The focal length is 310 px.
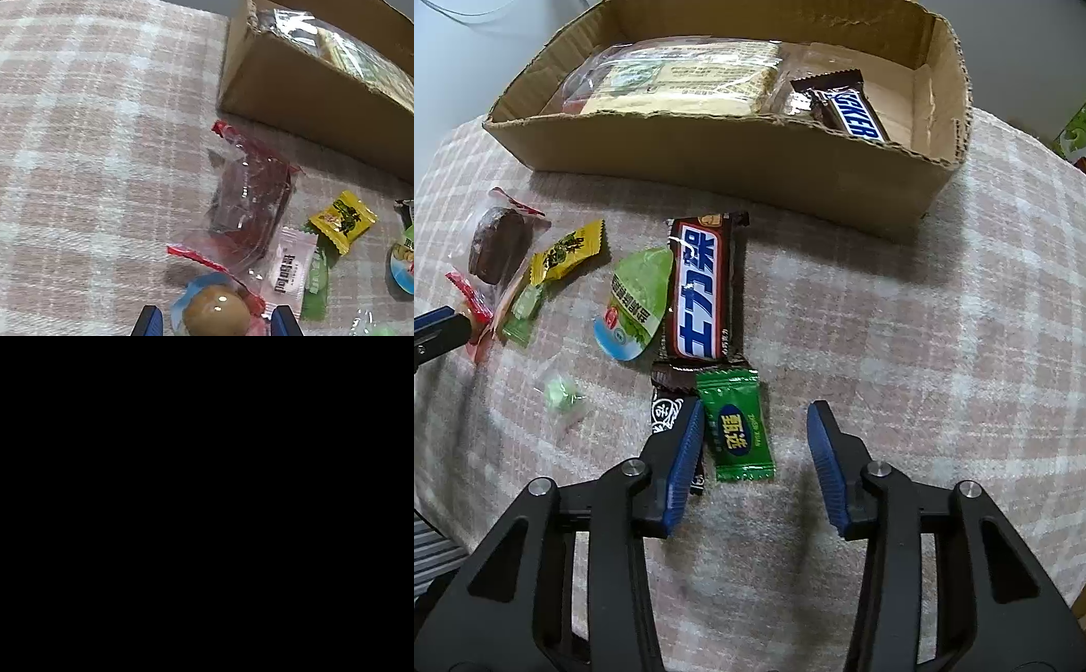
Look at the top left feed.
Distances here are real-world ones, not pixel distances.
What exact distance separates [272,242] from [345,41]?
0.159 m

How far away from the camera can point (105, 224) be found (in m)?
0.132

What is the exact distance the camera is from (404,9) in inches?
22.41

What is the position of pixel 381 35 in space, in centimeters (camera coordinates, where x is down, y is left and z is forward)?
(-14.9, -17.5, 26.1)

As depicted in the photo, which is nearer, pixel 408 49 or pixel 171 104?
pixel 171 104

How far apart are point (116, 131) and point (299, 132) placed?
4.24 inches

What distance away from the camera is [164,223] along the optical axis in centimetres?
13.9

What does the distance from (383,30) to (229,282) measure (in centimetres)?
29.3

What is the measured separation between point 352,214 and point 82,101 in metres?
0.167

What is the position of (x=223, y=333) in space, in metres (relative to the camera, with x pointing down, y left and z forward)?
(0.067, -0.007, 0.112)

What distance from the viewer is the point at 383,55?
278 mm

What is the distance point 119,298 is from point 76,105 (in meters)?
0.105

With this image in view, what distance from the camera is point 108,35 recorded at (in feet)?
0.620

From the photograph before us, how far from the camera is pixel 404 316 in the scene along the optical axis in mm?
151

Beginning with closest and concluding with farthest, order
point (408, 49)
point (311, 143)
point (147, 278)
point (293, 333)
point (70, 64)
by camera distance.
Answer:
point (293, 333)
point (147, 278)
point (70, 64)
point (311, 143)
point (408, 49)

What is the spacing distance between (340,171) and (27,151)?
185 mm

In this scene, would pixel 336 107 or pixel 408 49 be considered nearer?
pixel 336 107

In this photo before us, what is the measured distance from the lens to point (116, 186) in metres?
0.142

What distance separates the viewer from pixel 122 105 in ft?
0.540

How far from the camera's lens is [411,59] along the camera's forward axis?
0.272 meters

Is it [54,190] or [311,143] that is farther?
[311,143]

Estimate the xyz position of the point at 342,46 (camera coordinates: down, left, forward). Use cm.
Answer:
(-9.3, -9.5, 19.4)

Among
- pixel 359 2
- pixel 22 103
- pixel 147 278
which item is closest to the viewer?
pixel 147 278
